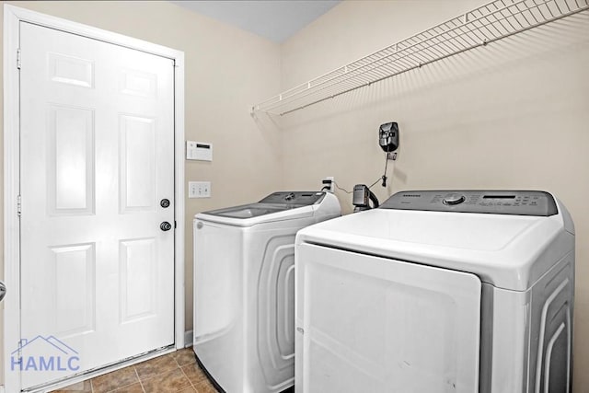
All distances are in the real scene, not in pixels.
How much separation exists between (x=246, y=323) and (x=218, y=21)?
86.3 inches

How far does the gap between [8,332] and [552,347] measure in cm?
245

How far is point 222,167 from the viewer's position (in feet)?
7.89

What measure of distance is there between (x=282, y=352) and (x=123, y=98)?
1844 mm

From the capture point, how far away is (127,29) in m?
1.99

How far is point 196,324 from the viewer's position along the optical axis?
1960 millimetres

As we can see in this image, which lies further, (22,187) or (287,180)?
(287,180)

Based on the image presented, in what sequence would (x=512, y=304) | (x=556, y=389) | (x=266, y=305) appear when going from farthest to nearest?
1. (x=266, y=305)
2. (x=556, y=389)
3. (x=512, y=304)

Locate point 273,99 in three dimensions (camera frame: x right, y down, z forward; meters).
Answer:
(-0.18, -0.82, 2.59)

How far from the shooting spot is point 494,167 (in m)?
1.41

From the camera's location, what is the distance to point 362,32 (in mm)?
2016

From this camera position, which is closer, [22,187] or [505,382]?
[505,382]

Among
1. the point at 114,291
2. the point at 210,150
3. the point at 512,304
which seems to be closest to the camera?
the point at 512,304

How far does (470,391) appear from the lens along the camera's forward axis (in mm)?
750

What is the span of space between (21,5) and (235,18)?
1.28 m

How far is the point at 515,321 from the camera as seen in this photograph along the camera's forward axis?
69 centimetres

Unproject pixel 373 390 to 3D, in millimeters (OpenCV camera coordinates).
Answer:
(251, 619, 971)

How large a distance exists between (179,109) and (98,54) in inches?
21.9

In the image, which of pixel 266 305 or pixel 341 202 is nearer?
pixel 266 305

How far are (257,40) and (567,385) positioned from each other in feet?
9.30

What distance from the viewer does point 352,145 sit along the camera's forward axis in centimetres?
208

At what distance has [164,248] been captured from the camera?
2150 millimetres

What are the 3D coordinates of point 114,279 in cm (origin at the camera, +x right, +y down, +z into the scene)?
(-116, 53, 196)
